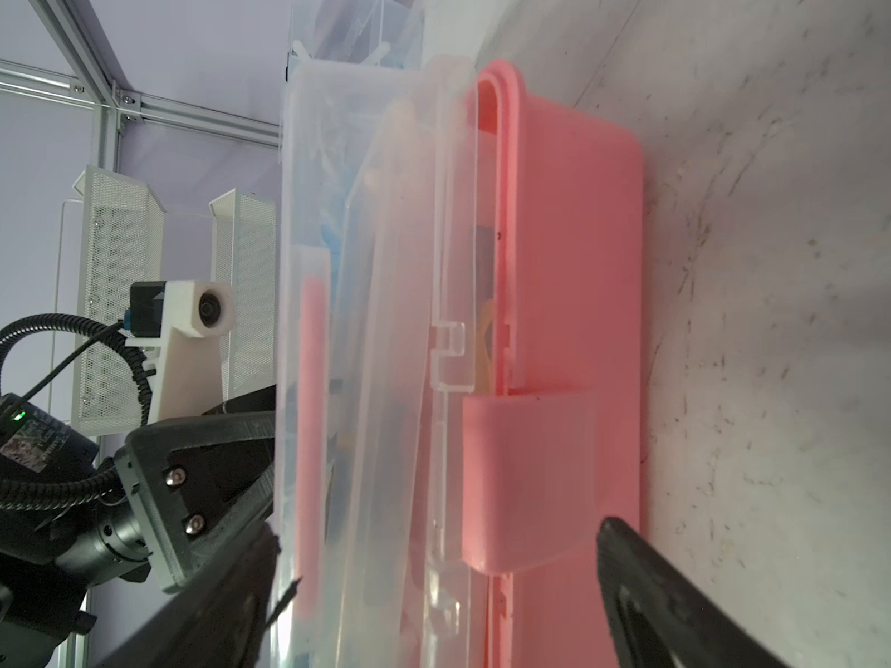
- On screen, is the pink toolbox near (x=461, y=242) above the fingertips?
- yes
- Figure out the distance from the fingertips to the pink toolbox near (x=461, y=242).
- approx 3.2 in
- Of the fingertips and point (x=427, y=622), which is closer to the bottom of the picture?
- point (x=427, y=622)
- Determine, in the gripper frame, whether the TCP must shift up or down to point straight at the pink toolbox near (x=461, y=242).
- up
